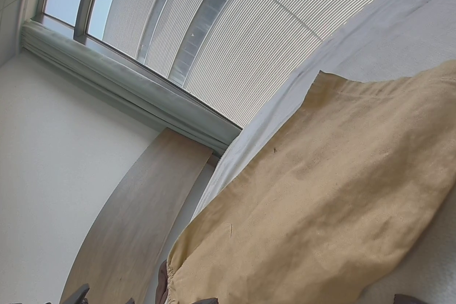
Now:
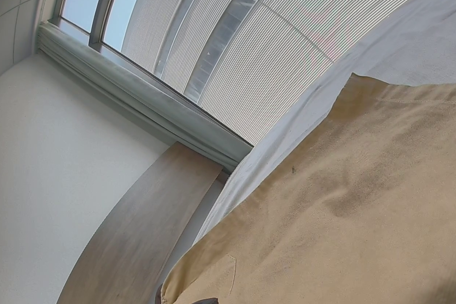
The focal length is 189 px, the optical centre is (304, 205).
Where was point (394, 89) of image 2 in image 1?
[350, 84]
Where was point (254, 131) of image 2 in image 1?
[242, 111]
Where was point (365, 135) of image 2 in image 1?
[325, 123]
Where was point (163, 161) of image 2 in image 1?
[155, 147]
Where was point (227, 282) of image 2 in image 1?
[224, 243]
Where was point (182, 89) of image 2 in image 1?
[167, 73]
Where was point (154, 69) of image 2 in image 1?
[137, 55]
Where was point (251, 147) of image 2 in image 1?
[239, 130]
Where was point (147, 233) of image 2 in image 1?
[144, 218]
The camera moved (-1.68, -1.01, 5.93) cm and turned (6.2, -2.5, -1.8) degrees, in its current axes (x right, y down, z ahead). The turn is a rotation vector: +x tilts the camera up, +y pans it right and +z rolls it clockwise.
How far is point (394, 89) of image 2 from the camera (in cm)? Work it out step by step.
Match in image 1: (350, 84)
Lens distortion: too large to triangulate
Depth ≈ 14.8 cm
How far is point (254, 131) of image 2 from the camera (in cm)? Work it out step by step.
Match in image 1: (242, 111)
Lens distortion: too large to triangulate
Depth ≈ 116.7 cm
